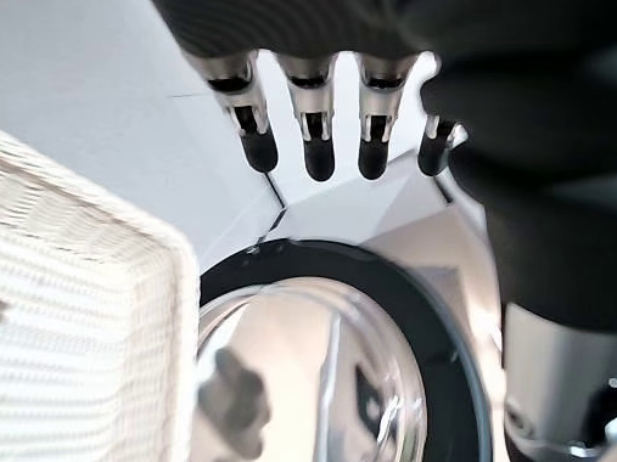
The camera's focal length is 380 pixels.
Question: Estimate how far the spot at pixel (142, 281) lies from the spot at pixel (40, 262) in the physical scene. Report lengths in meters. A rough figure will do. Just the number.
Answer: 0.08

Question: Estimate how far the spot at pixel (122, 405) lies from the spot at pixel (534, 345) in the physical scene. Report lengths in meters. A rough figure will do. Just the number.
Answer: 0.33

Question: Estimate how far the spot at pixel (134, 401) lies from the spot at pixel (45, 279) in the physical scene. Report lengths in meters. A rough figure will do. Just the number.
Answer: 0.12

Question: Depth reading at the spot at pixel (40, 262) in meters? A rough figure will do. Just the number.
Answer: 0.30

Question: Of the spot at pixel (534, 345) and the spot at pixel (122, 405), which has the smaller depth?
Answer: spot at pixel (534, 345)

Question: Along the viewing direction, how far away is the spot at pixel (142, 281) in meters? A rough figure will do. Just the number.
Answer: 0.36

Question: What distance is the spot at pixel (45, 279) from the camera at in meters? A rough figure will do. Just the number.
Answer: 0.30

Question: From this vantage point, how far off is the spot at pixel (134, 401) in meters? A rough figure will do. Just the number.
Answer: 0.30

